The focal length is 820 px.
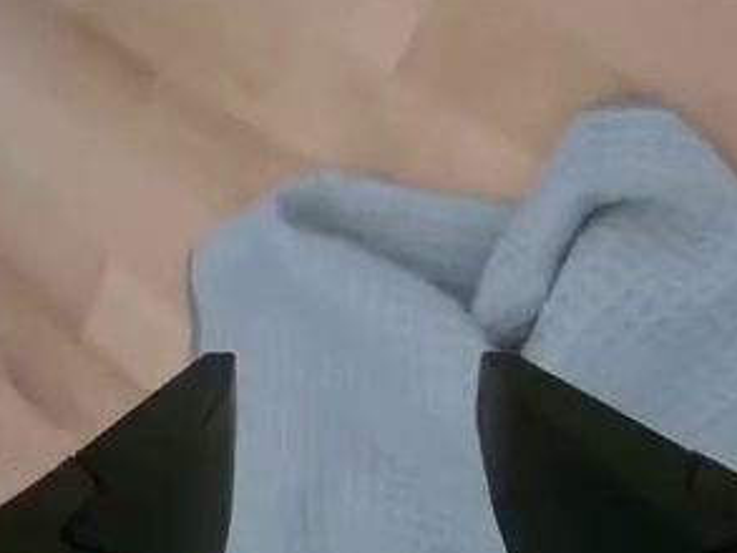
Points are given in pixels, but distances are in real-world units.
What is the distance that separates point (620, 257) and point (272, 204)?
0.414 feet

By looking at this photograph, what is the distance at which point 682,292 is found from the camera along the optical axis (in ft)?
0.861

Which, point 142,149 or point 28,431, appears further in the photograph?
point 28,431

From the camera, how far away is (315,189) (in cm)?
32.2

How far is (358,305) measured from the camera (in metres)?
0.292

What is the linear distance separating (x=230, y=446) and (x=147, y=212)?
11.58 inches

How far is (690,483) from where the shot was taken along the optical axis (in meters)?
0.074

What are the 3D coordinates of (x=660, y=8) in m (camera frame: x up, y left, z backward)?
(0.092, -0.099, -0.286)

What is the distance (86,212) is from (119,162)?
0.103ft

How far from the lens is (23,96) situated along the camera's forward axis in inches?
15.62

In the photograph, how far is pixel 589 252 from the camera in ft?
0.881

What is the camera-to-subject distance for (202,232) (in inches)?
14.25

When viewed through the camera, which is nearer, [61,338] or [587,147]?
[587,147]

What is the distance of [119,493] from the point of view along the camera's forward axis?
66 mm

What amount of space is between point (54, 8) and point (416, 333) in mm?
250

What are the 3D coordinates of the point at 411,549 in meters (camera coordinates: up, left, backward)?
(-0.105, -0.015, -0.321)

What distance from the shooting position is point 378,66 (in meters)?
0.325

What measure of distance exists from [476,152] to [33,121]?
0.743ft

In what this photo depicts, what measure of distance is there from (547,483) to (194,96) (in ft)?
1.000

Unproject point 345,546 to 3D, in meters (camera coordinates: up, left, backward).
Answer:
(-0.110, 0.010, -0.337)

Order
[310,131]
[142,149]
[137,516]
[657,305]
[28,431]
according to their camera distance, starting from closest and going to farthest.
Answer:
[137,516] < [657,305] < [310,131] < [142,149] < [28,431]

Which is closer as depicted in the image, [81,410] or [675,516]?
[675,516]

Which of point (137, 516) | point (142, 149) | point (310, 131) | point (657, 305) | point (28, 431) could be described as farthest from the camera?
point (28, 431)
